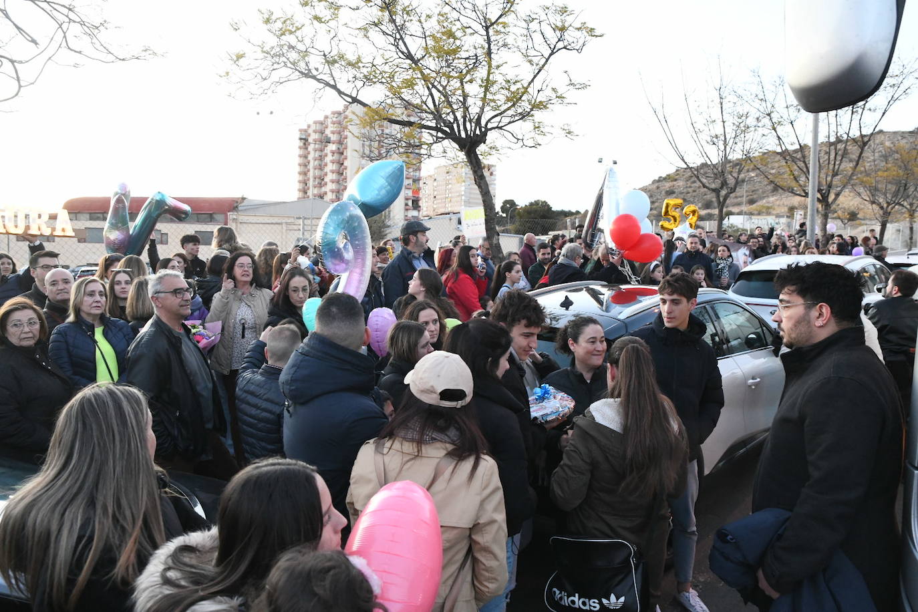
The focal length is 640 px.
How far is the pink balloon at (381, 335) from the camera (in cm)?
492.2
